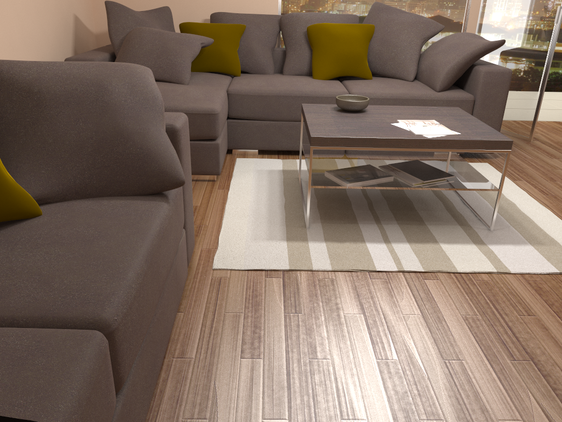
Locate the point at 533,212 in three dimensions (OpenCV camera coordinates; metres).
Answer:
(1.63, 0.01, 3.15)

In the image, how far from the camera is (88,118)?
176 centimetres

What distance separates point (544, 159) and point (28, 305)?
4.28 m

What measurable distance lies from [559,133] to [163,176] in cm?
474

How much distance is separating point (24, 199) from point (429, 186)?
2091 millimetres

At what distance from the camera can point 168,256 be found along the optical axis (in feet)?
5.70

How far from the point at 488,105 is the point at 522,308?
7.55 feet

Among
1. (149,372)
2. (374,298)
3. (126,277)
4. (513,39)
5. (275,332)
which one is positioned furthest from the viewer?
(513,39)

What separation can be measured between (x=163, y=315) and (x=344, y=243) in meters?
1.25

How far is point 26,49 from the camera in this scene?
3622 millimetres

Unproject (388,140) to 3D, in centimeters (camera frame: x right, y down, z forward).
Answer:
(58, -38, 265)

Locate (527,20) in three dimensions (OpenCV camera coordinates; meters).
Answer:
(2.32, -1.80, 4.60)

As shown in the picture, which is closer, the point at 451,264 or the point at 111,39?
the point at 451,264

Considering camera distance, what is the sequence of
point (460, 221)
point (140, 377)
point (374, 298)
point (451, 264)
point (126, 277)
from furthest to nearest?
point (460, 221) > point (451, 264) > point (374, 298) > point (140, 377) > point (126, 277)

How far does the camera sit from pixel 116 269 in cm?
135

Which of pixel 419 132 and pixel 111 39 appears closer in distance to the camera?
pixel 419 132

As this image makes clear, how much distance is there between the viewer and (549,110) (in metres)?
6.11

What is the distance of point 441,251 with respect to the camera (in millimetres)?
2639

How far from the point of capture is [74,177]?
1.70 meters

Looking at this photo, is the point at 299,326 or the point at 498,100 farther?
the point at 498,100

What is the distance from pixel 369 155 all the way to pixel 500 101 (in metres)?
1.45

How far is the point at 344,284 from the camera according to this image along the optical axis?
2327 mm

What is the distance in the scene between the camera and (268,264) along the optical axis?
246 centimetres
